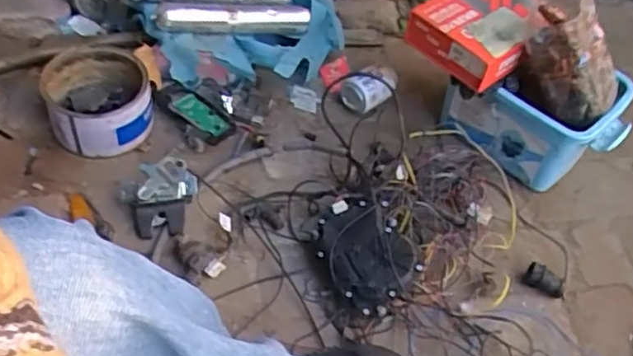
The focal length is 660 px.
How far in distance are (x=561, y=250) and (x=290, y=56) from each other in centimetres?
52.2

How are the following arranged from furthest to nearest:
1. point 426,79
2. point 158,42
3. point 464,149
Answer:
point 426,79
point 158,42
point 464,149

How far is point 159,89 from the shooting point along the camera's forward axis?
107.7cm

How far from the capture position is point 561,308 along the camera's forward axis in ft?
3.003

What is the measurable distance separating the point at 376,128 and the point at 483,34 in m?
0.231

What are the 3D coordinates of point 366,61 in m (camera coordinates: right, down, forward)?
(0.094, -0.222, 1.253)

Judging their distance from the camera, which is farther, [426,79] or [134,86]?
[426,79]

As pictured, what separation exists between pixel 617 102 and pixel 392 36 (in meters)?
0.459

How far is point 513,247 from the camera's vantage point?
98.3 centimetres

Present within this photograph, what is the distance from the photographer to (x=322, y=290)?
89.0 cm

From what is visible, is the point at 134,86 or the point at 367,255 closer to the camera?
the point at 367,255

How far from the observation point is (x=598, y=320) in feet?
2.987

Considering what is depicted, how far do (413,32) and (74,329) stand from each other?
74.9 cm

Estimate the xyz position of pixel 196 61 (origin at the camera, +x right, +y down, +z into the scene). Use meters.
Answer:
(-0.194, -0.190, 1.086)

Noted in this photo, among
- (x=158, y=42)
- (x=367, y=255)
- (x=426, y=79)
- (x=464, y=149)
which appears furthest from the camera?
(x=426, y=79)

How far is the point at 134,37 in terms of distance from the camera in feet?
3.677

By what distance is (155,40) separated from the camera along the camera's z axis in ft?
3.535

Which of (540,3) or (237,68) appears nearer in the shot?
(540,3)

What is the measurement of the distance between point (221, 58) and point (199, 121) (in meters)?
0.134

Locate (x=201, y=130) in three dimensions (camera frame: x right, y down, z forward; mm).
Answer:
(-174, -72, 1012)

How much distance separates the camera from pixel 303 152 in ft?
3.363

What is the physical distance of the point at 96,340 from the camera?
0.357m

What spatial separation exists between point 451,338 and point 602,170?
18.35 inches
